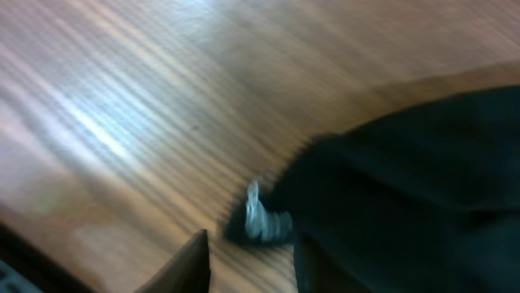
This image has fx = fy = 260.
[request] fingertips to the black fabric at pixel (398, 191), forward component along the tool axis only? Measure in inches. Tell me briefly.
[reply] 2.4 in forward.
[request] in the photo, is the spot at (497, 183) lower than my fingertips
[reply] No.
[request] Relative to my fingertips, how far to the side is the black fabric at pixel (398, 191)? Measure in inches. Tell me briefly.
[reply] About 3.3 in to the right.
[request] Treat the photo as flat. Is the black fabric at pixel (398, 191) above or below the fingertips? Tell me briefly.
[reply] In the photo, the black fabric at pixel (398, 191) is above the fingertips.
